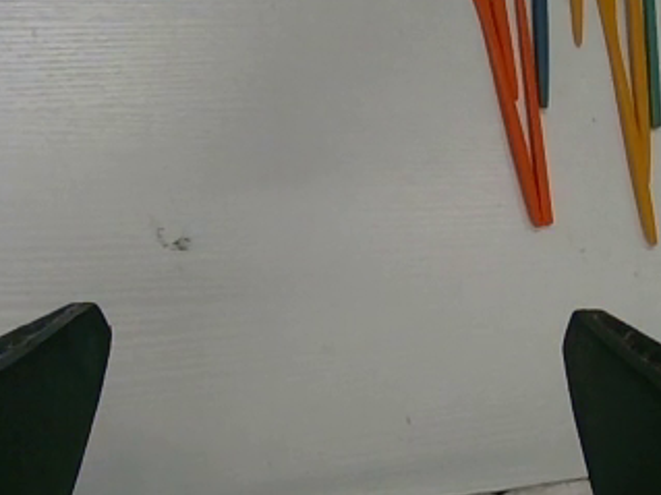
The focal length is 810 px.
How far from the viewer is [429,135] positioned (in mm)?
417

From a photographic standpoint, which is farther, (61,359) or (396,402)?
(396,402)

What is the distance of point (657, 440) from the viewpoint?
0.338 feet

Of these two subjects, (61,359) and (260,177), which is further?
(260,177)

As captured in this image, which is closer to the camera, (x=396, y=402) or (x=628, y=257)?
(x=396, y=402)

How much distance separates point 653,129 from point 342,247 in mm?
192

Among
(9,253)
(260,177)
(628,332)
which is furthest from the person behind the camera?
(260,177)

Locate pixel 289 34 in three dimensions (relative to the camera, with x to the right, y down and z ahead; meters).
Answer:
(-0.020, -0.106, 0.403)

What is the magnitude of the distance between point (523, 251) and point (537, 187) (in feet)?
0.115

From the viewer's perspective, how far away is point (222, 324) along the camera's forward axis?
38.9 centimetres

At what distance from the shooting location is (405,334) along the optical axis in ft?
1.341

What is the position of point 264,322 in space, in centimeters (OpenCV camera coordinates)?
(-3.2, 3.6, 39.4)

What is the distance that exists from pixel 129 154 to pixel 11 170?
0.053m

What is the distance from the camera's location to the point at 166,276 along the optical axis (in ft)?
1.262

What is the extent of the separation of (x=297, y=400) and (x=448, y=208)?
0.124 metres

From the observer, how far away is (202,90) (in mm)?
392

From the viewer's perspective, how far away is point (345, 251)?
15.91 inches

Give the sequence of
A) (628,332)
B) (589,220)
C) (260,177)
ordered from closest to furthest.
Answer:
(628,332)
(260,177)
(589,220)

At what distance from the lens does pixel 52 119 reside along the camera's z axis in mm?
376

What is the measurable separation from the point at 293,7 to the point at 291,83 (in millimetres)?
39

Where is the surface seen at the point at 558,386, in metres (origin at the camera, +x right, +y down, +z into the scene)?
(0.121, 0.074, 0.426)

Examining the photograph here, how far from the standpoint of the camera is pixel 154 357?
382 mm

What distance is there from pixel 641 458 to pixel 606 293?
34.2 centimetres
